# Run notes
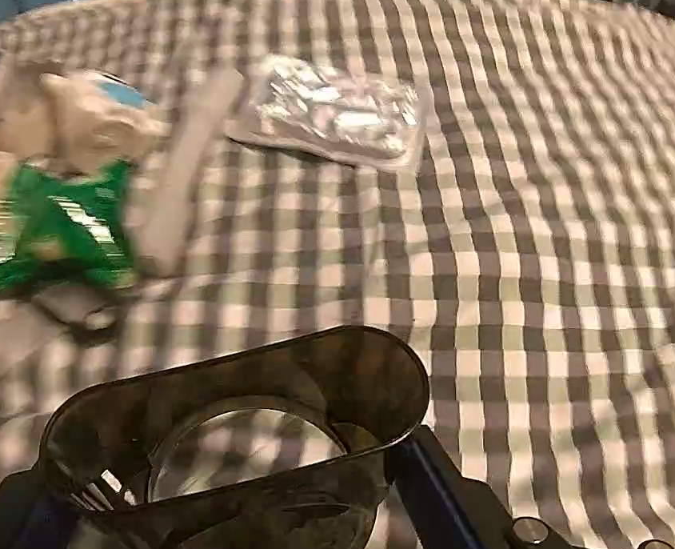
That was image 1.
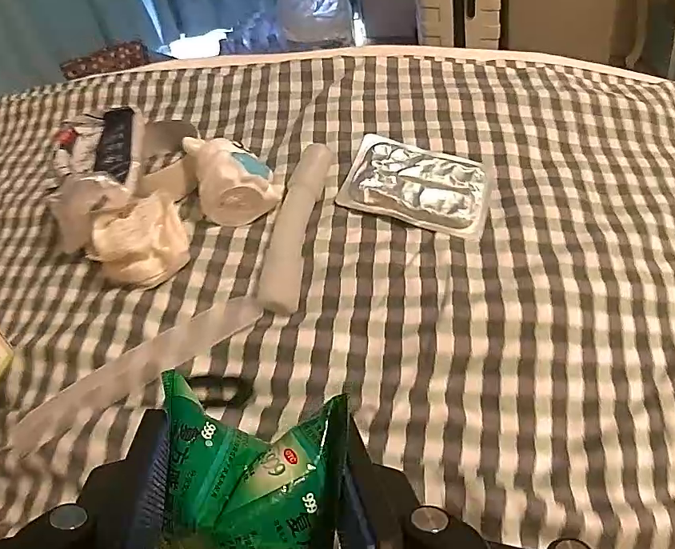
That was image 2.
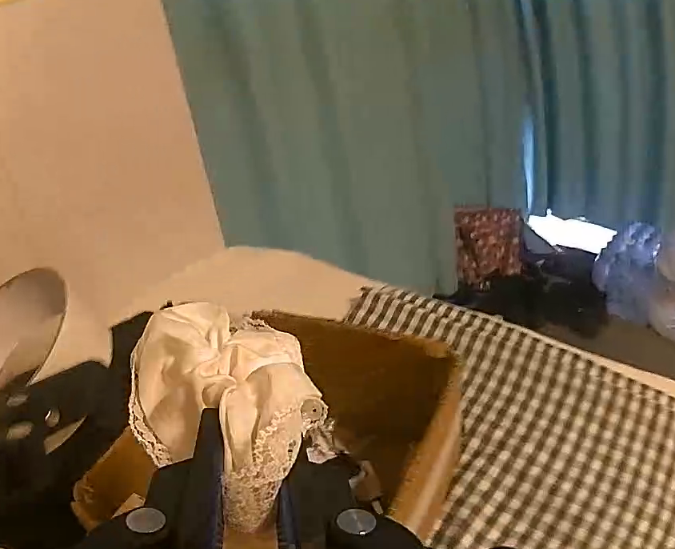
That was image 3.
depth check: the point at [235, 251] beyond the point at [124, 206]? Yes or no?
Yes.

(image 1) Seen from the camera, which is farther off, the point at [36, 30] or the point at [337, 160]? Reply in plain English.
It's the point at [36, 30].

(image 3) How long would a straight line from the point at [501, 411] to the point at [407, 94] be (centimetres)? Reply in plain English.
Just about 101.2 centimetres.

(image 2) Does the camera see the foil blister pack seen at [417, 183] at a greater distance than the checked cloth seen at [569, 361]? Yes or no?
Yes.

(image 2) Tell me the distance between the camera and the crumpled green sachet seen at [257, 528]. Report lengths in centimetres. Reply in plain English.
Roughly 9.2 centimetres.

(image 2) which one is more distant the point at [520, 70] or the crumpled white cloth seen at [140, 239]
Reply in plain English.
The point at [520, 70] is deeper.

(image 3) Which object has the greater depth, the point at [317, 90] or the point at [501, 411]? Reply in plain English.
It would be the point at [317, 90].

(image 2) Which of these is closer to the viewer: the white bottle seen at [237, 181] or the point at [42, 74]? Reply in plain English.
The white bottle seen at [237, 181] is nearer the lens.

